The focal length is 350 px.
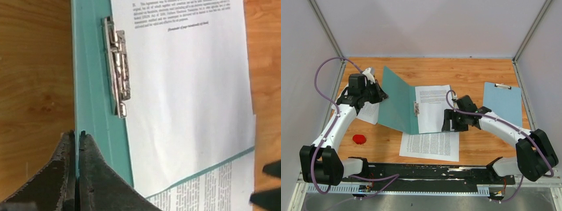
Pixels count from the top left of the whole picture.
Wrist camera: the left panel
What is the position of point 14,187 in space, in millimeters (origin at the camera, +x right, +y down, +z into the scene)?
(-112, 74, 298)

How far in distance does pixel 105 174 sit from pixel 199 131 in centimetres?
34.6

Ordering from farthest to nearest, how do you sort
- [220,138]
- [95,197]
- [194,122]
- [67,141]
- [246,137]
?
[246,137]
[220,138]
[194,122]
[67,141]
[95,197]

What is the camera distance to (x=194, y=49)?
0.419 meters

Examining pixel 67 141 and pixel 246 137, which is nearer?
pixel 67 141

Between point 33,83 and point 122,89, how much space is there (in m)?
0.090

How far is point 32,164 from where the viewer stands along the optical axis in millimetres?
307

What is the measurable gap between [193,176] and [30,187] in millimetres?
363

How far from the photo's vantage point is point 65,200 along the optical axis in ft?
0.262

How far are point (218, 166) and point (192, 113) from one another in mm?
87

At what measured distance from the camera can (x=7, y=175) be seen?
0.961 feet

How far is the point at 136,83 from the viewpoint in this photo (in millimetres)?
366

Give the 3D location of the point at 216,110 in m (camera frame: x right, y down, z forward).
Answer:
(0.092, 0.005, 0.453)

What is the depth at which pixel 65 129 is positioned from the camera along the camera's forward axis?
326 millimetres

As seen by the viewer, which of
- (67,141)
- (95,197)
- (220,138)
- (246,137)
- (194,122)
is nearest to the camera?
(95,197)

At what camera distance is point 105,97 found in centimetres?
33.3

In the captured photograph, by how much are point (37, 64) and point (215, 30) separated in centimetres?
23.4

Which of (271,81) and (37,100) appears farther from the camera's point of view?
(271,81)

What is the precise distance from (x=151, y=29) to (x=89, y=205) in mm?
318

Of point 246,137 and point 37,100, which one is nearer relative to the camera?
point 37,100

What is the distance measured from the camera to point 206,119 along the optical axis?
1.451 ft

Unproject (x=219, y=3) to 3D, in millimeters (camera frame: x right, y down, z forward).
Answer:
(93, -124, 442)

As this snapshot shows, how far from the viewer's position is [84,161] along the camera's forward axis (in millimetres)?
108
